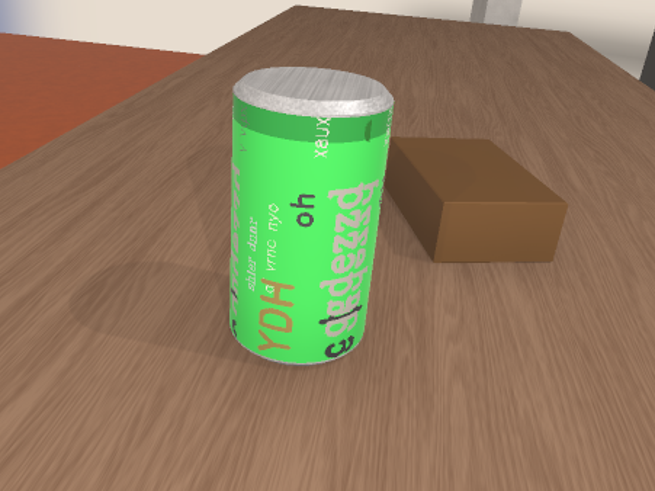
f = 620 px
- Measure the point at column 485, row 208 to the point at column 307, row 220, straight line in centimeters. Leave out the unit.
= 16
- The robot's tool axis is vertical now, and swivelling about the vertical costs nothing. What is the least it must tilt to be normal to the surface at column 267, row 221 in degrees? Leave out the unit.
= 90
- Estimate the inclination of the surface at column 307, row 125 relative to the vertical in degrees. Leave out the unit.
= 0
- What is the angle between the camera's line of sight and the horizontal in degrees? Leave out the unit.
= 27
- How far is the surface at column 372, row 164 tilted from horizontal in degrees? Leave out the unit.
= 90
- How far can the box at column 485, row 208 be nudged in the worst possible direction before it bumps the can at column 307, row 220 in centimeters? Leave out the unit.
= 8
